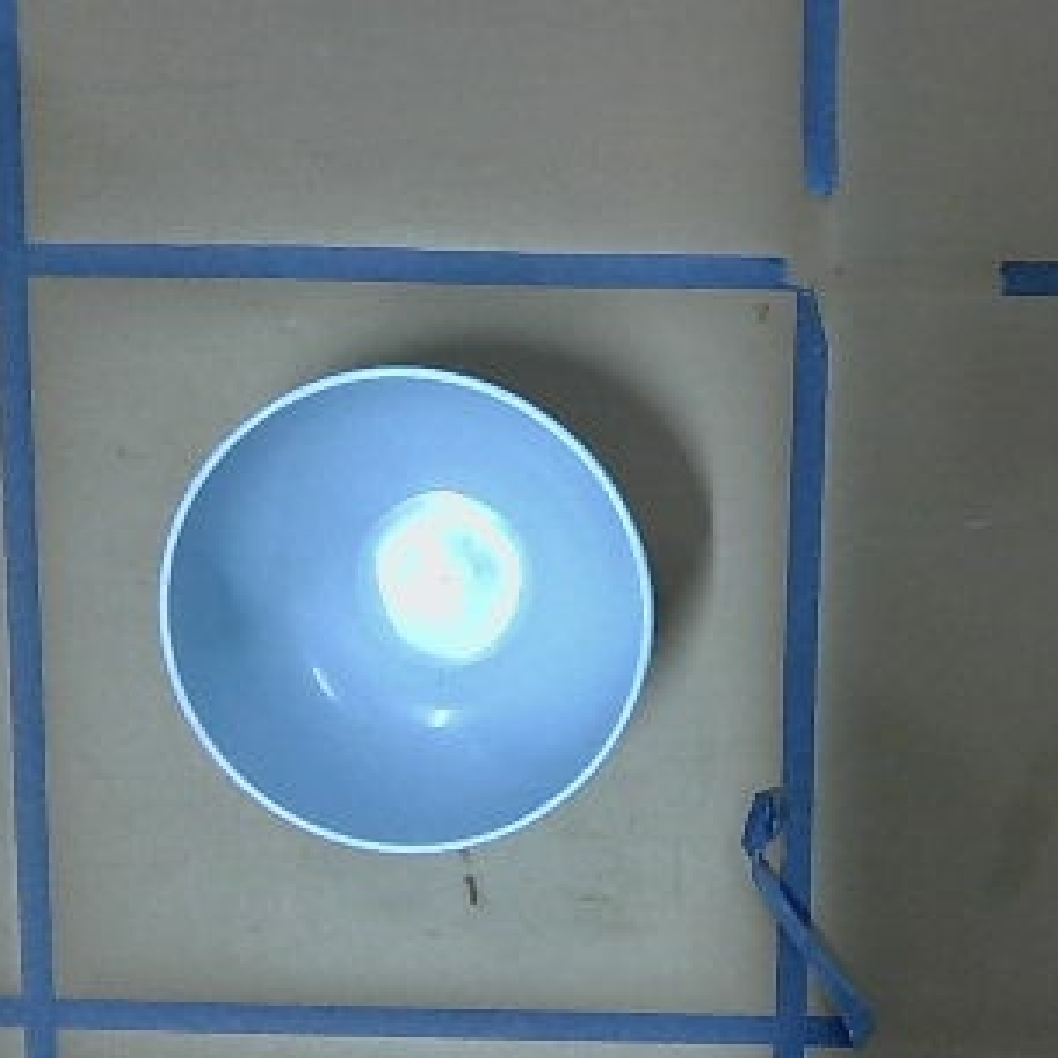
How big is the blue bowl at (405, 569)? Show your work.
Actual span ≈ 13.6 cm
Opposite edges: (161, 610), (652, 610)
Apparent span = 652 - 161 = 491 px
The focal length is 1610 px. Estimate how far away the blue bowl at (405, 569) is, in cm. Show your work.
Distance = focal length * actual span / apparent span = 1610 * 13.6 / 491 = 44.6 cm
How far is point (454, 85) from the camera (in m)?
0.47
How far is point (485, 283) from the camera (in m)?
0.48
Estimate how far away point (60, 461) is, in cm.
49.2
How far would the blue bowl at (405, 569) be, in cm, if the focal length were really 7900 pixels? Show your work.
Distance = focal length * actual span / apparent span = 7900 * 13.6 / 491 = 218.8 cm
